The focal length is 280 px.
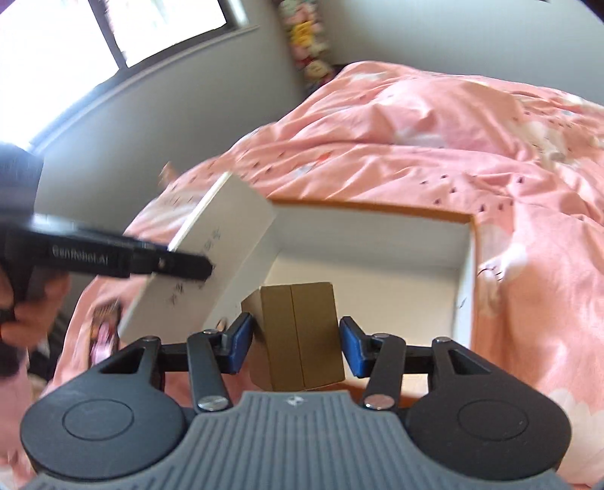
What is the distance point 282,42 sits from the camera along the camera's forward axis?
5.367 ft

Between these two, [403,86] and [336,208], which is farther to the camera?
[403,86]

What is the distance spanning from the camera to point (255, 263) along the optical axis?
0.42 m

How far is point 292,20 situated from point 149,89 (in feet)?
3.71

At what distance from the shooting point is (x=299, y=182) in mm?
535

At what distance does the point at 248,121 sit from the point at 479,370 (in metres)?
1.87

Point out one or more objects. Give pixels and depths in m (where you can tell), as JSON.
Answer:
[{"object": "window", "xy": [113, 34]}, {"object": "phone", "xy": [103, 328], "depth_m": 0.348}, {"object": "small brown box", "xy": [302, 332], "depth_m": 0.138}]

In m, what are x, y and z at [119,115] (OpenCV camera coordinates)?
(-0.866, -0.673, 1.051)

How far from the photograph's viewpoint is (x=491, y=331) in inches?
11.34

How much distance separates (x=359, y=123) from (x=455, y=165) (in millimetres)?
264

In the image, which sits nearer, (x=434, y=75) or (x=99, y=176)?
(x=434, y=75)

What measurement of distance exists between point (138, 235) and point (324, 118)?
1.727ft

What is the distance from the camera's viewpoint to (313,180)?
0.53 metres

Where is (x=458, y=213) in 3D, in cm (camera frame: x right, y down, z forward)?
(18.5, -4.7, 28.8)

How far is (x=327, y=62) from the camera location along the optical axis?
1763mm

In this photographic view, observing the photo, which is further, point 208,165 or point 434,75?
point 434,75

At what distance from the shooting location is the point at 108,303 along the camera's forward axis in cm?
36.8

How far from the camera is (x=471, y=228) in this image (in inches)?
10.92
